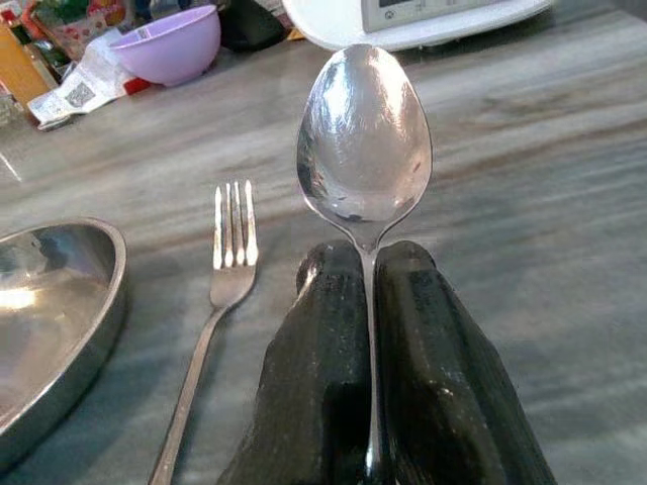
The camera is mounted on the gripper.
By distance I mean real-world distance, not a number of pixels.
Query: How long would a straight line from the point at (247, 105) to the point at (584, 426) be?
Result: 14.1 inches
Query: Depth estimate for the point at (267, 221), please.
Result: 8.8 inches
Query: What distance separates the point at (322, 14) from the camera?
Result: 13.9 inches
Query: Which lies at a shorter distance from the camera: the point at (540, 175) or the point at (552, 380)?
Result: the point at (552, 380)
